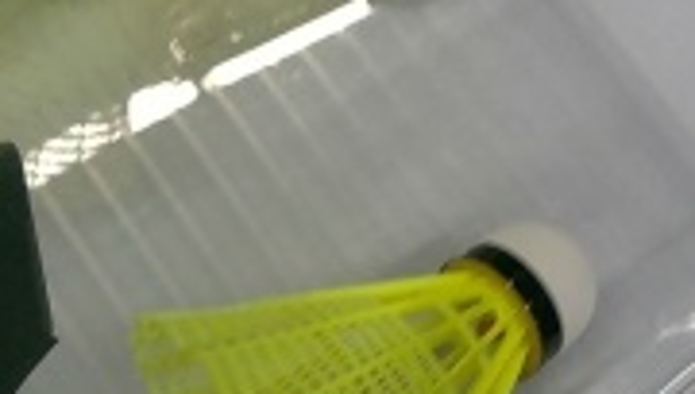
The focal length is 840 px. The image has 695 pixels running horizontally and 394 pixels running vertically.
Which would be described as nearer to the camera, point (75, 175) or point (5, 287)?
point (5, 287)

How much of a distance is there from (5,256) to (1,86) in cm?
11.4

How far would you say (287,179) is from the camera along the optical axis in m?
0.183

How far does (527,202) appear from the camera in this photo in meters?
0.184

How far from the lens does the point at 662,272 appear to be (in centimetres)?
18.2

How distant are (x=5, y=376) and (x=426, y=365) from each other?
0.251 ft

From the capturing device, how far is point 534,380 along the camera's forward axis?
174 millimetres

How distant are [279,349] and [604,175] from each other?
8.9 centimetres

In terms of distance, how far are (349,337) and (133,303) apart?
5.5 cm

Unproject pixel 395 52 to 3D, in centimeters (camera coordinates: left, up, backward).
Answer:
(-1.1, 3.3, -19.2)

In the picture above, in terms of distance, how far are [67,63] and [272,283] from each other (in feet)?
0.214

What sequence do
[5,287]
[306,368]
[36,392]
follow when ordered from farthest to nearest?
[36,392] > [306,368] > [5,287]

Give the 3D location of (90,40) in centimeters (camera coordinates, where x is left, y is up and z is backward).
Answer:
(5.5, 3.4, -18.9)

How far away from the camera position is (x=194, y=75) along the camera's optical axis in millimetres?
188

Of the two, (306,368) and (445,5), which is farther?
(445,5)

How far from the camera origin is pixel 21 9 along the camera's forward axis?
190 millimetres

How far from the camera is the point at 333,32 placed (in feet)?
0.631

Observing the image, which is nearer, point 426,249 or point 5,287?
point 5,287

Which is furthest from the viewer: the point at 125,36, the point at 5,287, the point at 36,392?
the point at 125,36

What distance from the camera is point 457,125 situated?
0.188 meters

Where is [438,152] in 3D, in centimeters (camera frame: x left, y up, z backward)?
(-2.1, 1.0, -18.6)

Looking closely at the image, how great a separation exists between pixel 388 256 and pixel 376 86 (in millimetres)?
39

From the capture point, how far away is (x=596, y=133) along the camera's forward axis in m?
0.190
